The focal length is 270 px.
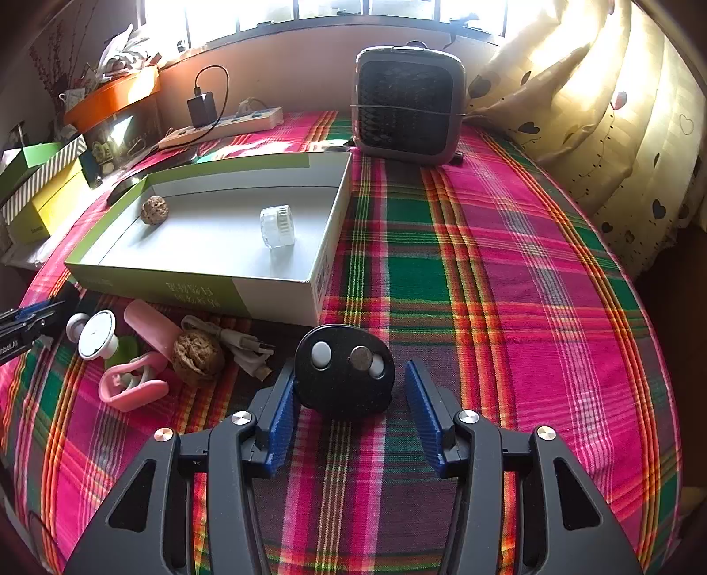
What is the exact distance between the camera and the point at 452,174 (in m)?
0.26

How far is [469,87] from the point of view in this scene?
1.159ft

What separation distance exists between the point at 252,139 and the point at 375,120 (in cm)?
21.4

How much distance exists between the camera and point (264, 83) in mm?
430

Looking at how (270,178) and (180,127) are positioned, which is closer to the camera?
(270,178)

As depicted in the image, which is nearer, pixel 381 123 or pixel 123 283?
pixel 123 283

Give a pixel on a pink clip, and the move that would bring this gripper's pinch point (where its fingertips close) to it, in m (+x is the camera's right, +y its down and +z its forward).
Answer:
(133,389), offset (-0.111, 0.010, -0.031)

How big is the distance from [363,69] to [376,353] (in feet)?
0.87

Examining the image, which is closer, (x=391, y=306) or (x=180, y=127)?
(x=391, y=306)

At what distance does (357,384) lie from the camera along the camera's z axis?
0.10 m

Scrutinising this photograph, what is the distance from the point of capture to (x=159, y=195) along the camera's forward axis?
0.801 feet

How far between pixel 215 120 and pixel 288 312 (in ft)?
1.64

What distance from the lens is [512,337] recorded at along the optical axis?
135 mm

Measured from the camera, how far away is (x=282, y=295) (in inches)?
4.75

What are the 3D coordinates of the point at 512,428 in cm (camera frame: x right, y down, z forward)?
(7.8, 6.4, 10.4)

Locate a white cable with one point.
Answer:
(239,343)

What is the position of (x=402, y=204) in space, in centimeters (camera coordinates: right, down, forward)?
(4.3, -7.8, 21.7)

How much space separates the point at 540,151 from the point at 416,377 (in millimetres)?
549

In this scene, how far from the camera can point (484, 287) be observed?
159 millimetres
